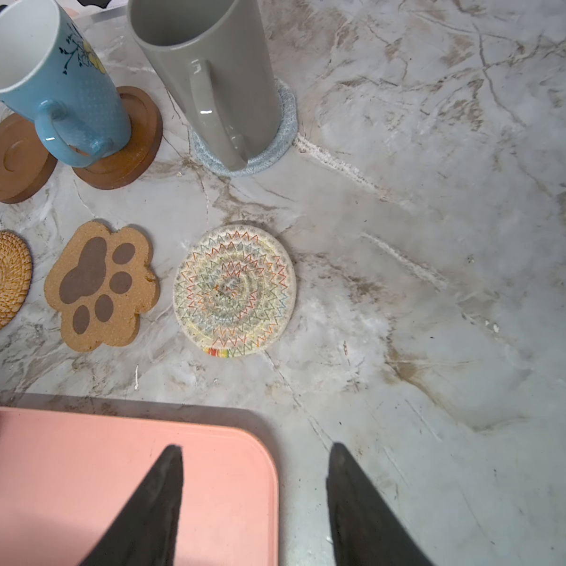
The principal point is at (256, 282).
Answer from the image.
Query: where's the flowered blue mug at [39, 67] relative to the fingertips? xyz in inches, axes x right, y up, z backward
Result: (-6.0, 7.5, -5.1)
